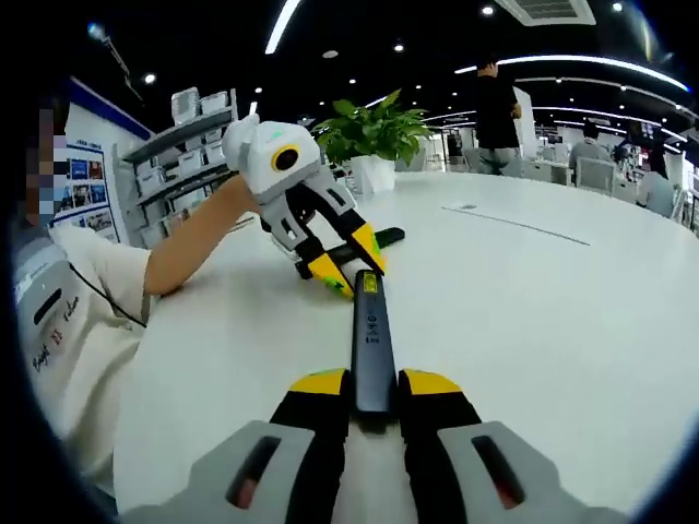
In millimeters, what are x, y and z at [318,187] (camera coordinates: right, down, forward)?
(-51, -83, 222)

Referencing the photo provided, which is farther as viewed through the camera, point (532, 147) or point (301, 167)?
point (532, 147)

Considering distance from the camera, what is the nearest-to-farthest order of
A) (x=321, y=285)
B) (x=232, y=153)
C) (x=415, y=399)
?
(x=415, y=399) < (x=232, y=153) < (x=321, y=285)

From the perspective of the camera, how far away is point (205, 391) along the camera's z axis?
0.405 ft

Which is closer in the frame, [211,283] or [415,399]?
[415,399]

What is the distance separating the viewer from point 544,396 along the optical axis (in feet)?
0.268

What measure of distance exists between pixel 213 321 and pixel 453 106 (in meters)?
6.310

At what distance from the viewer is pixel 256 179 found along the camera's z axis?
177 millimetres

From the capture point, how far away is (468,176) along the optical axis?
0.864 m

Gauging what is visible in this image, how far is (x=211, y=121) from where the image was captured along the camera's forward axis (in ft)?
5.477

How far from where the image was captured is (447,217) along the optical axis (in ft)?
1.245

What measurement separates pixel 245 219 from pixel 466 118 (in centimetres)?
584.4

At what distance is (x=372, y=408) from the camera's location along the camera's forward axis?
9.6 cm

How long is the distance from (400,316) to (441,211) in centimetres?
31.1

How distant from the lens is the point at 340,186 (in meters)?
0.225

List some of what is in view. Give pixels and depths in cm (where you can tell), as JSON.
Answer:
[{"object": "laser pointer", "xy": [370, 328], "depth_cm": 14.4}, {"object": "potted plant", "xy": [377, 137], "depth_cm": 58.2}, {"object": "white shirt", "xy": [66, 317]}]

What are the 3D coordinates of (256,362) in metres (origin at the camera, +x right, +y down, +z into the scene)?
(-0.085, 0.073, 0.150)

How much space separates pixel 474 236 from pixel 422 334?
0.193 metres
